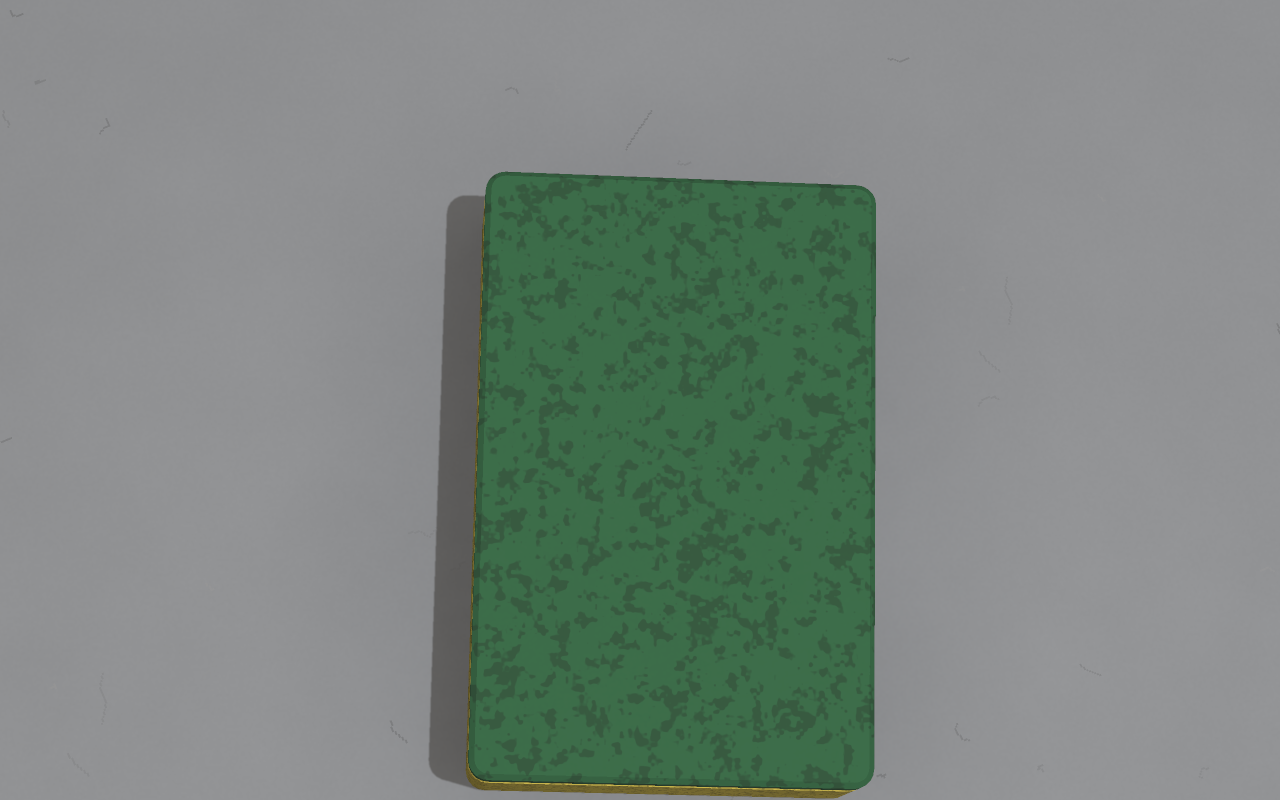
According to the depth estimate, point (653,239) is 20.3 inches from the camera.
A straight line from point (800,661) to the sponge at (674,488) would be 1.5 inches long.
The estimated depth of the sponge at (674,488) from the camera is 20.0 inches.
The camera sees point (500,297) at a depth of 20.1 inches.
